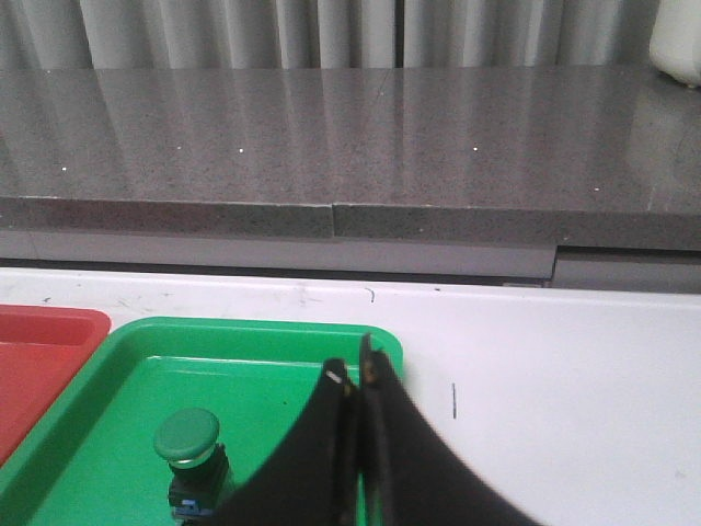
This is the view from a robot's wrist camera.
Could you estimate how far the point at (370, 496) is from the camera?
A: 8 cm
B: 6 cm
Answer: A: 8 cm
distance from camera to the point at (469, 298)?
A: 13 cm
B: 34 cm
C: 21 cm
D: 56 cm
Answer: D: 56 cm
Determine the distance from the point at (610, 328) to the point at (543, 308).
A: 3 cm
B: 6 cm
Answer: B: 6 cm
